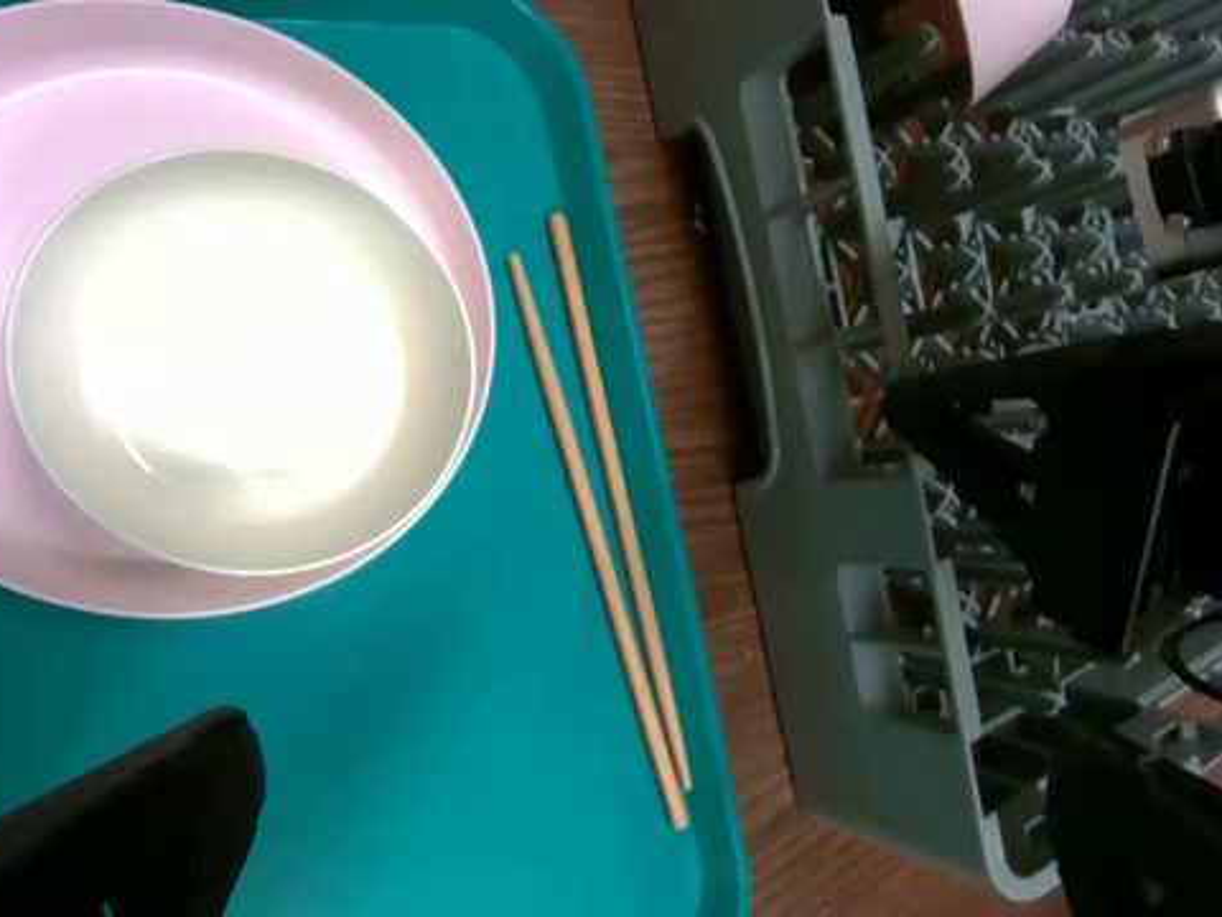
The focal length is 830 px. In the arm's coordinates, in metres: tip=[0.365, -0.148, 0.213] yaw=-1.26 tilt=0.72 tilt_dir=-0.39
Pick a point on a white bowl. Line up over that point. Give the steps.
White bowl: pixel (243, 340)
Spot straight below the gripper: (343, 596)
Offset right in the picture ≈ -0.035 m
Offset up in the picture ≈ 0.084 m
Picture right, in the arm's axes = (cos(yaw), sin(yaw)) = (cos(-1.26), sin(-1.26)) = (0.306, -0.952)
Picture up, in the arm's axes = (-sin(yaw), cos(yaw)) = (0.952, 0.306)
Move = offset right × picture right + offset up × picture up = -0.035 × (0.306, -0.952) + 0.084 × (0.952, 0.306) = (0.069, 0.059) m
Target = tip + move = (0.365, -0.148) + (0.069, 0.059) = (0.434, -0.089) m
Distance to move = √(0.069² + 0.059²) = 0.091 m
Lined up already (within 0.02 m)? 0.091 ≥ 0.02, so no
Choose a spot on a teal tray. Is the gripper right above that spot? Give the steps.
Teal tray: pixel (426, 683)
Spot straight below the gripper: (343, 596)
Offset right in the picture ≈ 0.028 m
Offset up in the picture ≈ -0.032 m
Picture right, in the arm's axes = (cos(yaw), sin(yaw)) = (cos(-1.26), sin(-1.26)) = (0.306, -0.952)
Picture up, in the arm's axes = (-sin(yaw), cos(yaw)) = (0.952, 0.306)
Move = offset right × picture right + offset up × picture up = 0.028 × (0.306, -0.952) + (-0.032) × (0.952, 0.306) = (-0.022, -0.036) m
Target = tip + move = (0.365, -0.148) + (-0.022, -0.036) = (0.343, -0.184) m
Distance to move = √((-0.022)² + (-0.036)²) = 0.042 m
Lined up (within 0.02 m)? 0.042 ≥ 0.02, so no
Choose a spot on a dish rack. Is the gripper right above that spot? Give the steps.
Dish rack: pixel (927, 238)
Spot straight below the gripper: (343, 596)
Offset right in the picture ≈ 0.270 m
Offset up in the picture ≈ 0.170 m
Picture right, in the arm's axes = (cos(yaw), sin(yaw)) = (cos(-1.26), sin(-1.26)) = (0.306, -0.952)
Picture up, in the arm's axes = (-sin(yaw), cos(yaw)) = (0.952, 0.306)
Move = offset right × picture right + offset up × picture up = 0.270 × (0.306, -0.952) + 0.170 × (0.952, 0.306) = (0.244, -0.205) m
Target = tip + move = (0.365, -0.148) + (0.244, -0.205) = (0.609, -0.353) m
Distance to move = √(0.244² + (-0.205)²) = 0.319 m
Lined up (within 0.02 m)? 0.319 ≥ 0.02, so no
